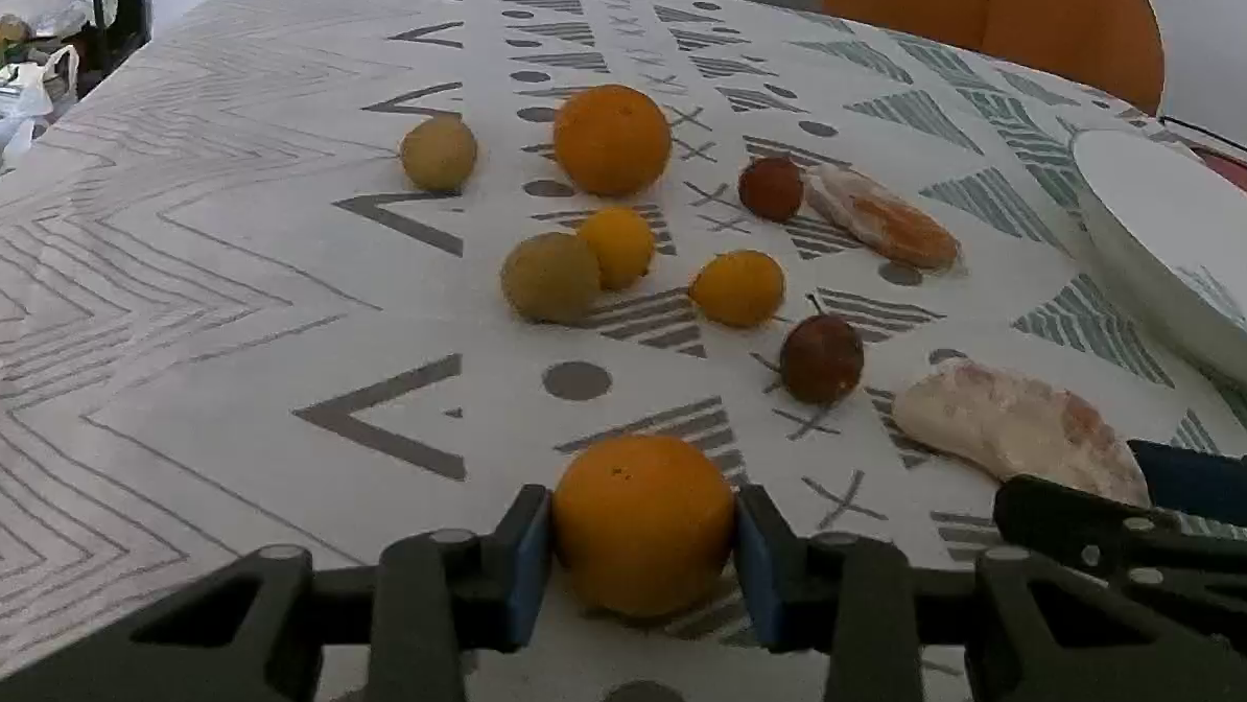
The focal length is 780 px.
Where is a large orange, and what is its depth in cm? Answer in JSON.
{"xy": [611, 138], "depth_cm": 26.2}
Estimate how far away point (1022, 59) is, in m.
0.796
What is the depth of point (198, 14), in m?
0.370
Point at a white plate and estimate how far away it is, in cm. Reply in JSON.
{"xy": [1220, 275], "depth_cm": 33.7}
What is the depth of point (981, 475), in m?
0.205
